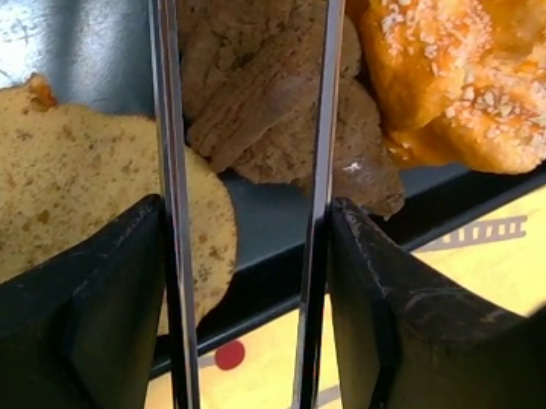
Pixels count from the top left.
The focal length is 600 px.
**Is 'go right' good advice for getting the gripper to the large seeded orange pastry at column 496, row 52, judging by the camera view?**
yes

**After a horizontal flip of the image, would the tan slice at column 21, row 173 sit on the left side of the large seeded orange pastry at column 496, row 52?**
no

